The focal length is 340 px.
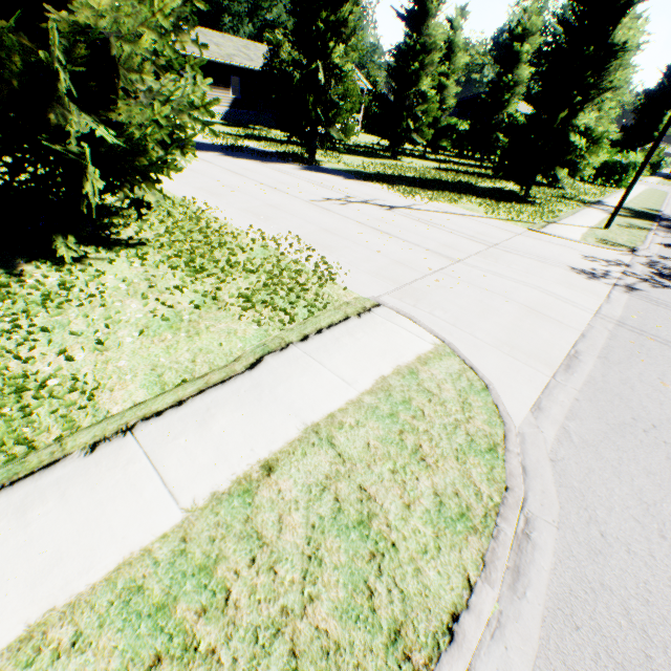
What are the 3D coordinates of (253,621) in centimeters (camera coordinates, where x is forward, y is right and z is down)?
(224, -55, 190)

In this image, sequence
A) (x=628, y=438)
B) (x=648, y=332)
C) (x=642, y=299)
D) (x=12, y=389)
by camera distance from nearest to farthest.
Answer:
(x=12, y=389), (x=628, y=438), (x=648, y=332), (x=642, y=299)

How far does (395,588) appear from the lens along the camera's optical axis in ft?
8.21

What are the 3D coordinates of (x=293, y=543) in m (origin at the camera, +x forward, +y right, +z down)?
(2.66, -0.34, 1.65)

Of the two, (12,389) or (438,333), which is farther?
(438,333)

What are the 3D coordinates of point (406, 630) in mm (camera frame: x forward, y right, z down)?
(2309, 487, 2031)

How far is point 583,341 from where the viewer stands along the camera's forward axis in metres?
6.20

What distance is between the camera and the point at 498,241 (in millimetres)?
10984

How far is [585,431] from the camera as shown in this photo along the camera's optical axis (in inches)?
168

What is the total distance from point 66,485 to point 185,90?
20.8 ft

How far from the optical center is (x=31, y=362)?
390 cm

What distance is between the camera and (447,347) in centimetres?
525

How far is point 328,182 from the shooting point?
49.0ft

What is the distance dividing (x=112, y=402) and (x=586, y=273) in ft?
37.2

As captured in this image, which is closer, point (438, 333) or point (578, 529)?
point (578, 529)

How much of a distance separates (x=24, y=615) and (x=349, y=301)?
5.22 meters

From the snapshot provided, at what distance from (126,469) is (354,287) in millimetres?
4891

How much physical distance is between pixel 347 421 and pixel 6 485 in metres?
2.99

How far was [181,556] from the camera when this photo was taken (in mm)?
2482

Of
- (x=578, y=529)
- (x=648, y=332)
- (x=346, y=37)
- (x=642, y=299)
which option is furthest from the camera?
(x=346, y=37)

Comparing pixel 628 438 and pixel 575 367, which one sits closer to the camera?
pixel 628 438

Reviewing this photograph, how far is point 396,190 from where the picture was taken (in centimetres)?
1545

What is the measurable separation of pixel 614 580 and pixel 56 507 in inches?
183
